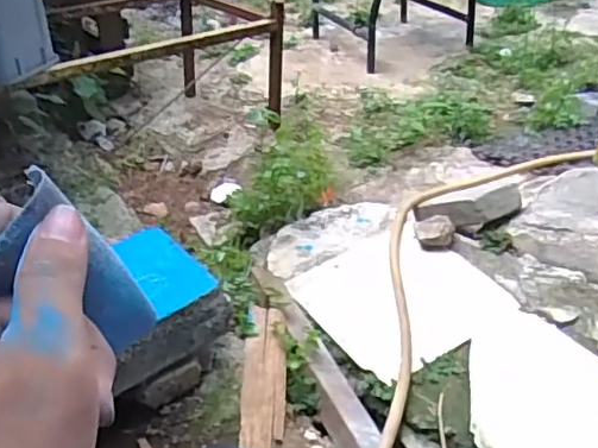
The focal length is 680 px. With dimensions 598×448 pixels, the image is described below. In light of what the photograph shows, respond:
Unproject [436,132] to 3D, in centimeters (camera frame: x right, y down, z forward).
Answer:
(34.1, -22.6, 168.8)

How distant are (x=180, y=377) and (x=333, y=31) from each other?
161.1 cm

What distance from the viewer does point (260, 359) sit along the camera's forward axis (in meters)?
0.983

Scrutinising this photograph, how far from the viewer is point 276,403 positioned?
0.922m

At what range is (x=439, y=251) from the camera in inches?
46.73

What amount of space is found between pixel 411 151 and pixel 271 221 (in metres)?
0.435

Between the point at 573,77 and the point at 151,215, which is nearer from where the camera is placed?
the point at 151,215

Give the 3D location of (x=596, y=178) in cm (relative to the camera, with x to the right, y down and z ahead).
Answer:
(54.2, -8.2, 125.0)

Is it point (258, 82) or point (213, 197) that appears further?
point (258, 82)

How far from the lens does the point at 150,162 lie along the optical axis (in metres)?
1.637

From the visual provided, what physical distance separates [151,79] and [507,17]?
48.25 inches

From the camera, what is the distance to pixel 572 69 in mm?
1913

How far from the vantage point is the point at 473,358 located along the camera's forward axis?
1006 mm

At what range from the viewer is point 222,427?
904 mm

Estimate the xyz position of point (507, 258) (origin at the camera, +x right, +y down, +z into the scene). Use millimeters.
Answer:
(353, 59, 1162)

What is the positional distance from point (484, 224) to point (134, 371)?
0.666 metres

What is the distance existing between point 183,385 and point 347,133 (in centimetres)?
91.1

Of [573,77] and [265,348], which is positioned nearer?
[265,348]

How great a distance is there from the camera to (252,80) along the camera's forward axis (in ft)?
6.552

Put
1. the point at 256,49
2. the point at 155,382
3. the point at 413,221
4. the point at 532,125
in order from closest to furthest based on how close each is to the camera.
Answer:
1. the point at 155,382
2. the point at 413,221
3. the point at 532,125
4. the point at 256,49

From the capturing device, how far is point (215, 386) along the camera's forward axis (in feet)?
3.123

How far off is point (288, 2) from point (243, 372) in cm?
188.8

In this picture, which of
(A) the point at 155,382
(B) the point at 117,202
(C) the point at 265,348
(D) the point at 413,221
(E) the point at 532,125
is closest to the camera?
(A) the point at 155,382
